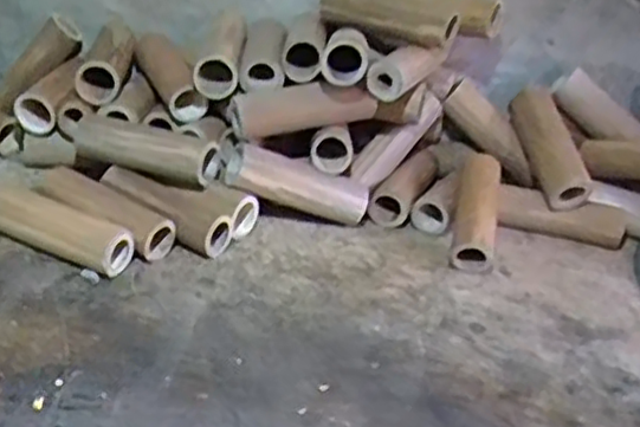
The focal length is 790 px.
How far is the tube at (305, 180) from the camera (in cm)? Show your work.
Edge pixels: (227, 163), (367, 206)
Real span ≈ 18.6 cm
Span in the image = sqrt((367 - 227)^2 + (206 - 163)^2) = 146 px
Distance from the camera = focal length * real span / span in the image = 790 * 18.6 / 146 = 100.6 cm
